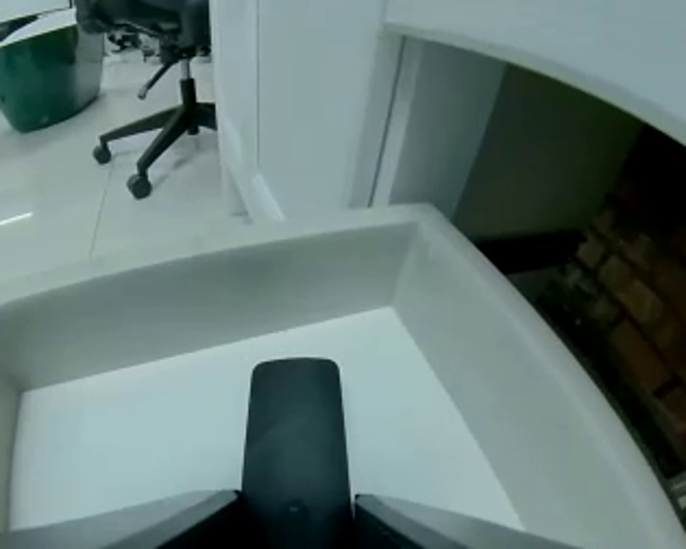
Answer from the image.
Operator: When you look at this picture and think about how far things are from the camera, which would you say is nearer, point (55, 321) or point (86, 105)? Return JSON.
Robot: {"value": "point (55, 321)"}
Operator: How far is it from the slim black bar @ (295, 436) over to point (321, 336) in centimeters? Return JSON.
Robot: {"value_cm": 7.3}
Operator: What depth does the camera see the slim black bar @ (295, 436) at in centimeters? Return JSON.
Robot: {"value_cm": 10.0}
Operator: Point (506, 234) closer than point (417, 203)? Return JSON.
Robot: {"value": false}
